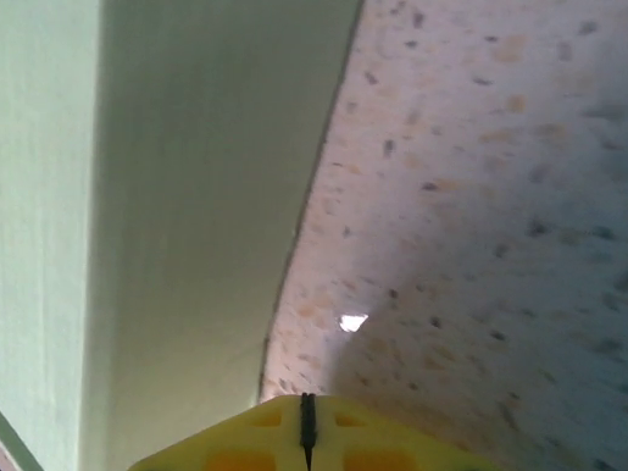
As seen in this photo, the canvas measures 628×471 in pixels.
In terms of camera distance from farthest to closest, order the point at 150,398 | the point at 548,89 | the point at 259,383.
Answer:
the point at 259,383 → the point at 150,398 → the point at 548,89

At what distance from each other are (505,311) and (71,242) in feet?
0.206

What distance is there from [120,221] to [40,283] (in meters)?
0.023

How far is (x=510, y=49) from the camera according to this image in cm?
6.3

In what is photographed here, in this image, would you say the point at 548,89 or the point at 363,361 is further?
the point at 363,361

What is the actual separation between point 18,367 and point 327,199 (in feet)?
0.218

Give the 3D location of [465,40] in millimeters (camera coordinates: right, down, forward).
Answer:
(21, -27, 66)

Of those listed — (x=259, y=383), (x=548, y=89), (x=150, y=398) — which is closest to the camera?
(x=548, y=89)

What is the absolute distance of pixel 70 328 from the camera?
7.0cm

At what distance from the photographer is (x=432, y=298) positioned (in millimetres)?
78

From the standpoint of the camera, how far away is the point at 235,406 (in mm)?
106

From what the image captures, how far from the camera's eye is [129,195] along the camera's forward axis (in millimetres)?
61

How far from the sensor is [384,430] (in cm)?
7.4

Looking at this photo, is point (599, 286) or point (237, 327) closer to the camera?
point (599, 286)

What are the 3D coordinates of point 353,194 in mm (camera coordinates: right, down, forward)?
(7, -7, 82)

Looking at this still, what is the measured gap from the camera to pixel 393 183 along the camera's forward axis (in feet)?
0.254

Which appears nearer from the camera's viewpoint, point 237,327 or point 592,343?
point 592,343

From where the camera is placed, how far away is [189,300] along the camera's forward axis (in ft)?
0.257

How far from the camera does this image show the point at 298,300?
0.096m

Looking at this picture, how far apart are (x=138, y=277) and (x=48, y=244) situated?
14 mm

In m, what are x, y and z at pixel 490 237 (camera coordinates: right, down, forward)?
(0.026, 0.000, 0.070)
